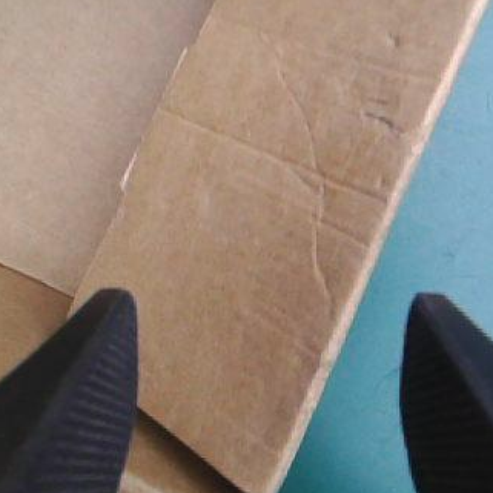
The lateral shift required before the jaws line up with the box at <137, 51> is 54 mm to the left.
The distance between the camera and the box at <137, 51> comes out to 321 mm.
